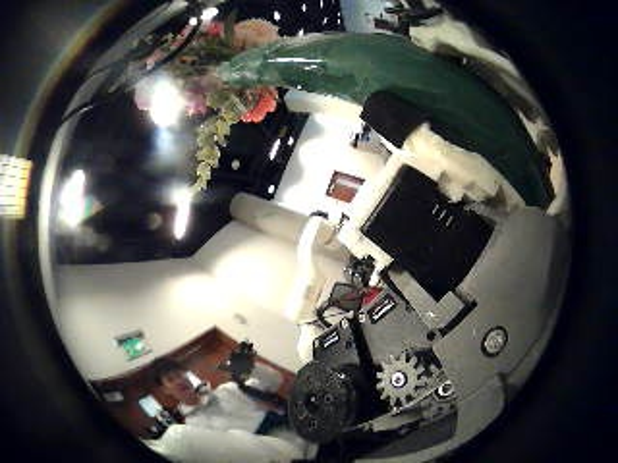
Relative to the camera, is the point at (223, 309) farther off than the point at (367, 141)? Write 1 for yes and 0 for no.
0

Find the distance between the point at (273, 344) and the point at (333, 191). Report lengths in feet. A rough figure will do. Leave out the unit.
13

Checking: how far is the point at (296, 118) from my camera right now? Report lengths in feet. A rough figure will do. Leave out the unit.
14

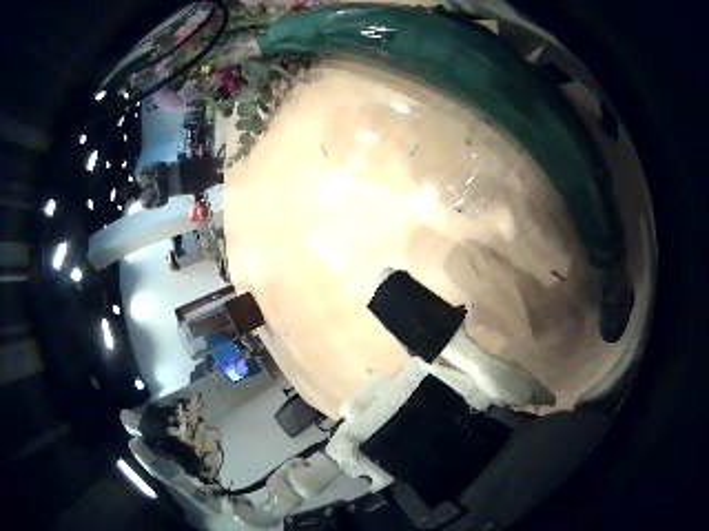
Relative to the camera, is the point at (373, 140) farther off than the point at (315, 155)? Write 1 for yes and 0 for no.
0

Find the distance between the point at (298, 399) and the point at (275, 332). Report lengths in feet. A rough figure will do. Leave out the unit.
7

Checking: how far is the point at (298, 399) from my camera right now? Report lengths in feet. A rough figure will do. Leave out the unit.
6

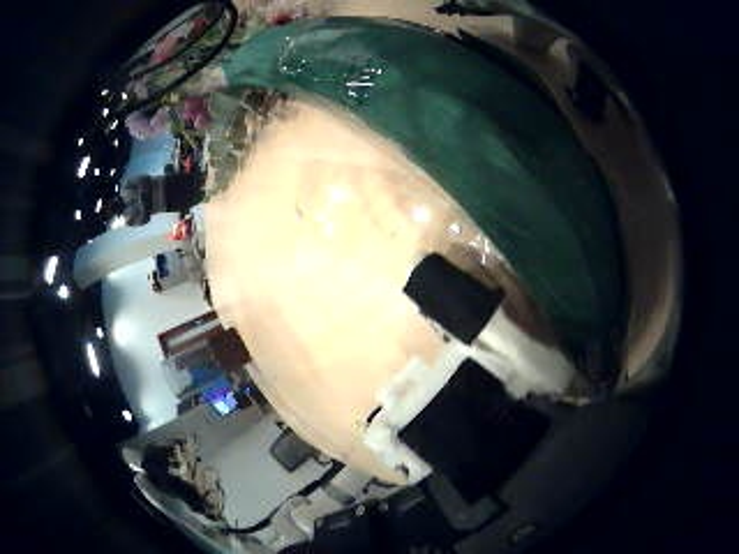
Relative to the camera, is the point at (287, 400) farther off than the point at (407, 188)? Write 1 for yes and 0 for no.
1

